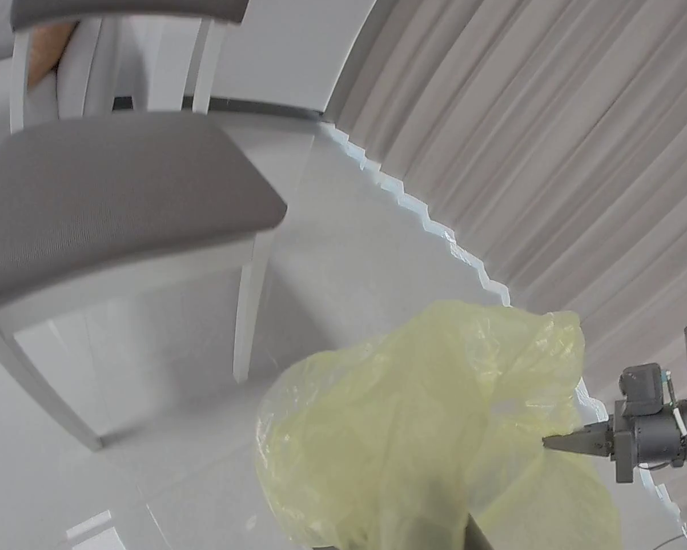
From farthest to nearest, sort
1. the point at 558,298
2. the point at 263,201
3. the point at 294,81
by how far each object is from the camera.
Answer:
the point at 294,81
the point at 558,298
the point at 263,201

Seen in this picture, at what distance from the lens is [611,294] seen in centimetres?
89.8

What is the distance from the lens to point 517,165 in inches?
45.73

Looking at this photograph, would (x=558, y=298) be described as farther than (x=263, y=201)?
Yes

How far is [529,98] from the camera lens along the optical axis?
107.5cm

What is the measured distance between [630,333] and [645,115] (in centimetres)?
90.2

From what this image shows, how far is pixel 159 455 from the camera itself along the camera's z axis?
0.47 meters

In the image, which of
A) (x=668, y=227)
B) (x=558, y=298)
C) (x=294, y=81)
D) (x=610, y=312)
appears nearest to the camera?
(x=668, y=227)

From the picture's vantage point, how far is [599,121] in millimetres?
890

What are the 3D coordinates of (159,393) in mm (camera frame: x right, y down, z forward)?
(-396, 227, 555)

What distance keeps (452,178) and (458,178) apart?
48 millimetres

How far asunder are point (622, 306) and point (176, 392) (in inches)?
59.22

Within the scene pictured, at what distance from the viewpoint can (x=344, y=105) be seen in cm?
193.8

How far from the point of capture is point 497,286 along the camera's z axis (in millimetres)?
1328

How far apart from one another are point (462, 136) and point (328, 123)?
106.2 cm

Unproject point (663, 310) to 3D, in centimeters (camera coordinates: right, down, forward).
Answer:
(121.1, 8.0, 71.6)

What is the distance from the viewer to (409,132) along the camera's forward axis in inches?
61.71

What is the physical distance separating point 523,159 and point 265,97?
1.52 m

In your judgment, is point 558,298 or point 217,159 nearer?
point 217,159

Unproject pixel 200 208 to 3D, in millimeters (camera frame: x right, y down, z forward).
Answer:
(-154, -74, 315)

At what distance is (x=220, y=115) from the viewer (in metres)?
1.65

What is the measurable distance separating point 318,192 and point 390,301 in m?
0.65

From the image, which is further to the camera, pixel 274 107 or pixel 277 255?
pixel 274 107
